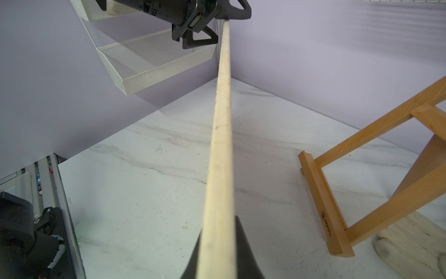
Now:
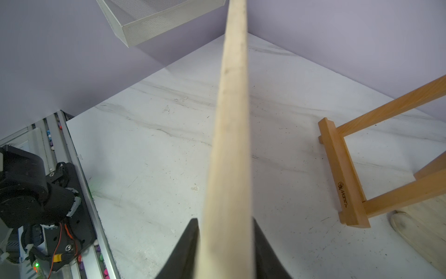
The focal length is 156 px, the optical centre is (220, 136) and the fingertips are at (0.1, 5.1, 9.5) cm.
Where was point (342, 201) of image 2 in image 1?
[327, 230]
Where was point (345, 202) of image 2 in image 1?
[329, 231]
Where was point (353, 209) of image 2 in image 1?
[336, 237]
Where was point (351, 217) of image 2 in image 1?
[336, 246]
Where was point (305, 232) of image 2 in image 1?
[296, 266]
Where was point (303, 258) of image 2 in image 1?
out of view
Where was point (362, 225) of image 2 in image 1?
[347, 254]
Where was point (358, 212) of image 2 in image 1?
[341, 240]
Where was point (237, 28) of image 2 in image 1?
[224, 95]
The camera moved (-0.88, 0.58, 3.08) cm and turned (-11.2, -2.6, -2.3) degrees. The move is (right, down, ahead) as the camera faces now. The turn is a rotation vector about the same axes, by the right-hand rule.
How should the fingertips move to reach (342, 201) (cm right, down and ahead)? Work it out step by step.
Match in image 1: (327, 230)
Lens distortion: small
Corrected for the turn = (327, 230) rotated by (11.2, 2.6, 2.3) degrees = (324, 198)
Shift in x = 324 − 342 = -18 px
Pixels from centre = 324 − 220 = 104 px
Depth = (focal length × move right − pixels from centre × move ahead) / shift = (156 × (-0.88) − 104 × 3.08) / (-18) = (-137.28 − 320.32) / (-18) = -457.6 / (-18) = 25.4 cm
Right of the camera ≈ 20.0 cm
Down from the camera ≈ 9.8 cm
Offset = (right, down, depth) − fingertips = (20.0, 9.8, 25.4) − (0.1, 5.1, 9.5) = (19.9, 4.7, 15.9) cm
Between the fingers? no
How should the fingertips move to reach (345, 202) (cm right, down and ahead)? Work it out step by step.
Match in image 1: (329, 231)
Lens distortion: small
Corrected for the turn = (329, 231) rotated by (11.2, 2.6, 2.3) degrees = (326, 199)
Shift in x = 326 − 345 = -19 px
Pixels from centre = 326 − 220 = 106 px
Depth = (focal length × move right − pixels from centre × move ahead) / shift = (156 × (-0.88) − 106 × 3.08) / (-19) = (-137.28 − 326.48) / (-19) = -463.76 / (-19) = 24.4 cm
Right of the camera ≈ 19.7 cm
Down from the camera ≈ 9.6 cm
Offset = (right, down, depth) − fingertips = (19.7, 9.6, 24.4) − (0.1, 5.1, 9.5) = (19.6, 4.5, 14.9) cm
Between the fingers? no
